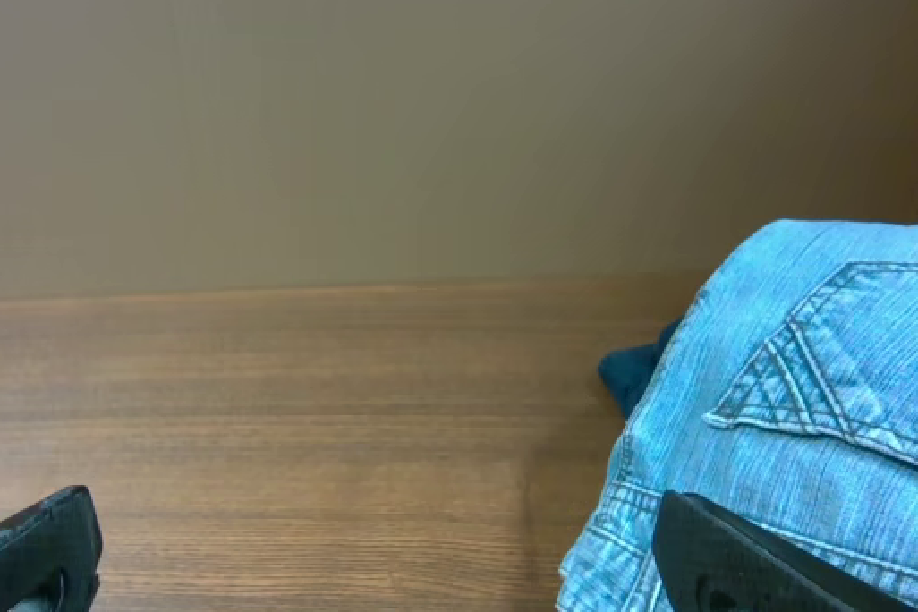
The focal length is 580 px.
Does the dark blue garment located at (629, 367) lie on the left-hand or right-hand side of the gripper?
right

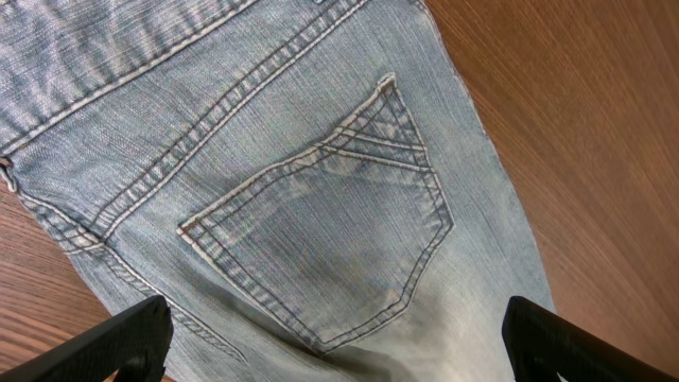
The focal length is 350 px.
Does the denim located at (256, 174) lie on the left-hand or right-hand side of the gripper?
left

